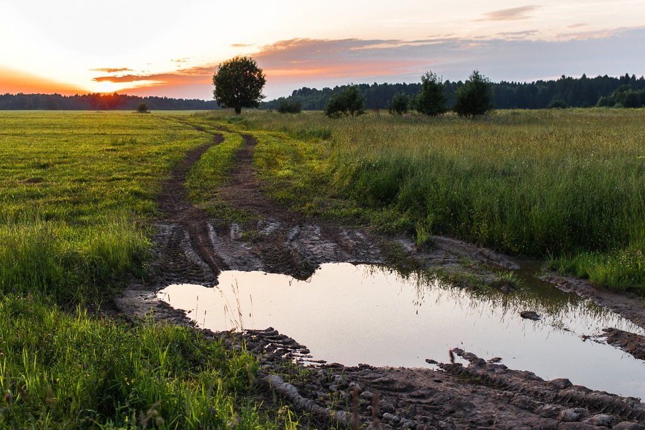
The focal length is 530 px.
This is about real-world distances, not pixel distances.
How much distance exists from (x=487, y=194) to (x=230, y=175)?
27.1 feet

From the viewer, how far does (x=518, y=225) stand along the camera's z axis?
28.7 ft

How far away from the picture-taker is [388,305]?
21.8 ft

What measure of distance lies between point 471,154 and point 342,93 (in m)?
34.3

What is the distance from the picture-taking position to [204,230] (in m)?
9.62

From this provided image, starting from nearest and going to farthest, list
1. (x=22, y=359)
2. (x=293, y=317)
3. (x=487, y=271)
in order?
(x=22, y=359)
(x=293, y=317)
(x=487, y=271)

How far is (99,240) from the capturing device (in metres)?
7.50

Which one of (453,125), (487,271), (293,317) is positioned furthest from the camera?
(453,125)

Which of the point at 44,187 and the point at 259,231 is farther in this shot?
the point at 44,187

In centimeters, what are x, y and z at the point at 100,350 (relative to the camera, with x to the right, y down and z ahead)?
(-160, 97, 388)

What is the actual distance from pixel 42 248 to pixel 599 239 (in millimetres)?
7931

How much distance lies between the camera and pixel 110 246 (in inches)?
287

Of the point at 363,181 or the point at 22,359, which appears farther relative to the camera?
the point at 363,181

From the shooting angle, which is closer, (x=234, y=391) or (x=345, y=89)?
(x=234, y=391)

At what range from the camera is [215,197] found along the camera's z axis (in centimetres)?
1239

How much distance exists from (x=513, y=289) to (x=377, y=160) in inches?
257

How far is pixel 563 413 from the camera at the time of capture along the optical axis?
3.97 metres

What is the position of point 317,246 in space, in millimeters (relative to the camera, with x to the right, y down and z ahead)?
(-84, 537, 9005)

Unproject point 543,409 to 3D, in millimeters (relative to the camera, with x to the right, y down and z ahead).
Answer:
(1692, 1485, 4084)

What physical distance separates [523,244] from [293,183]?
694 centimetres

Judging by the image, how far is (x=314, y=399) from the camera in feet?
13.6

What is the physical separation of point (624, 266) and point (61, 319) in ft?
22.5

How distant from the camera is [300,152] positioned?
2148cm
